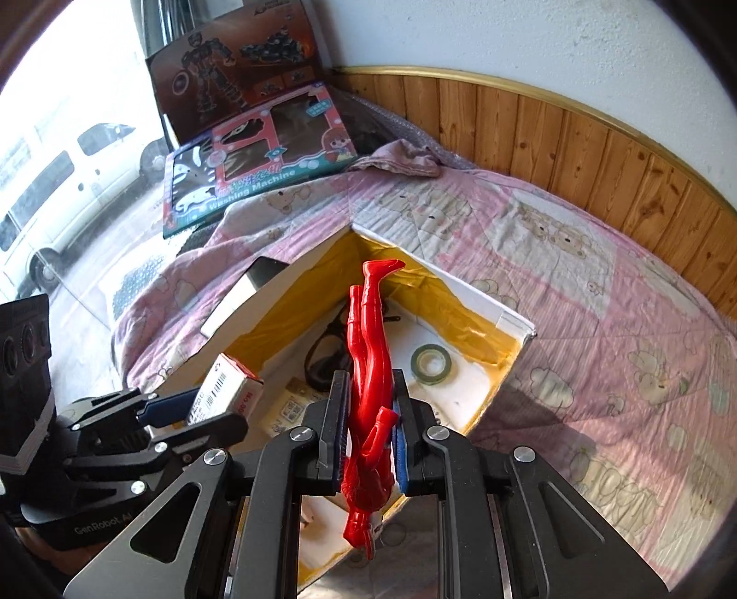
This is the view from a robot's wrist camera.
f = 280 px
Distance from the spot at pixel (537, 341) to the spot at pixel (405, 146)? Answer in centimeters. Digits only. 50.8
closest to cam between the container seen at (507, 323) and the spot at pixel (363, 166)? container seen at (507, 323)
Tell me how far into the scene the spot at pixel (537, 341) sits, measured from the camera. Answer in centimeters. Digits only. 31.9
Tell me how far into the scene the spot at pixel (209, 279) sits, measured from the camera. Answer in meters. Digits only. 0.469
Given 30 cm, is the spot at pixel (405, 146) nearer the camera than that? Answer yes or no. no
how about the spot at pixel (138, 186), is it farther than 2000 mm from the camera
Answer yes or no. yes
